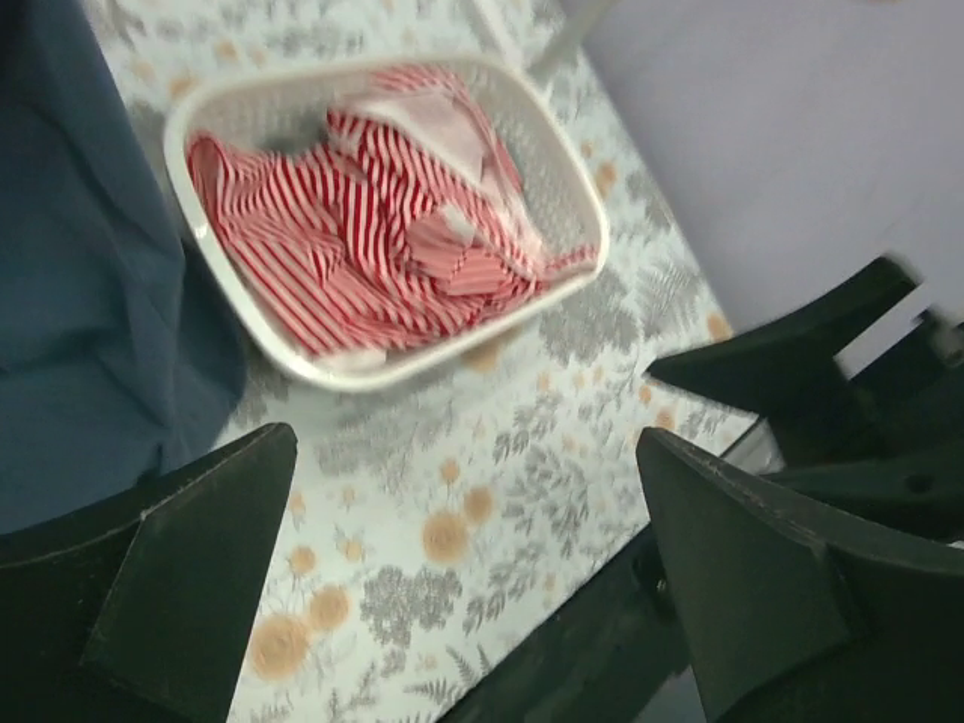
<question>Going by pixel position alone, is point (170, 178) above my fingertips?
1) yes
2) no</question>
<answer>1)</answer>
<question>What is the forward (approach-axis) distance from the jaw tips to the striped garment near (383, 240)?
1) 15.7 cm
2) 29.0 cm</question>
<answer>2)</answer>
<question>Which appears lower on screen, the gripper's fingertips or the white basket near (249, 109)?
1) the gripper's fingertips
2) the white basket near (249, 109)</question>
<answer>1)</answer>
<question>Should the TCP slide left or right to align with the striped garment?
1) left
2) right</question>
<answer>1)</answer>
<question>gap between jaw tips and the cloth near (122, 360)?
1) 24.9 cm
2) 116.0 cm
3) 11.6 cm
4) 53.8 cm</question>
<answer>1)</answer>
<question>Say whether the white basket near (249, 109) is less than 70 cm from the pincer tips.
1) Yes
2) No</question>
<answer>1)</answer>
